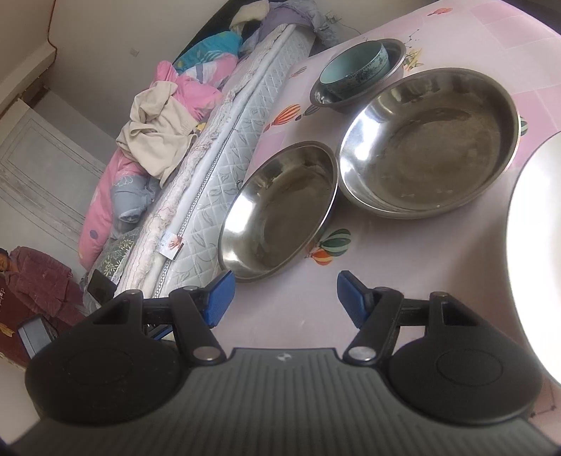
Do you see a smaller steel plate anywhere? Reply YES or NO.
YES
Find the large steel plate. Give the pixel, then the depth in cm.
[429, 140], 23.1 cm
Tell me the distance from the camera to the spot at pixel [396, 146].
25.9 cm
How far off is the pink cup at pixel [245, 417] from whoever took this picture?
no pink cup in this image
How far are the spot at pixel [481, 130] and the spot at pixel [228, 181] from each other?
69.4 cm
